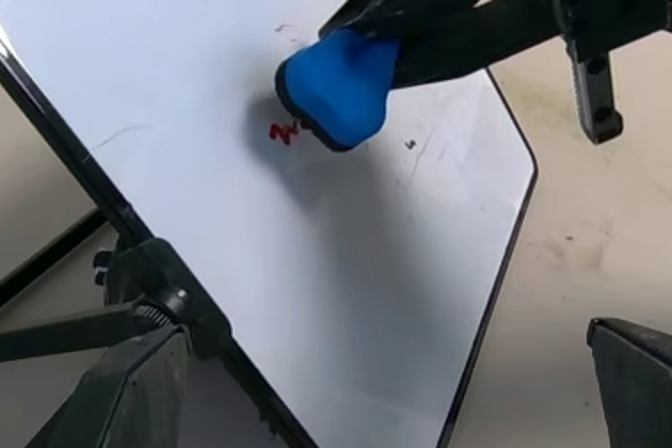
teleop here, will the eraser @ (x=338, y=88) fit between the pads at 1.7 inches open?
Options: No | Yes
Yes
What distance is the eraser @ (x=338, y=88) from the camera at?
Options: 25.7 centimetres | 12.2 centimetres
12.2 centimetres
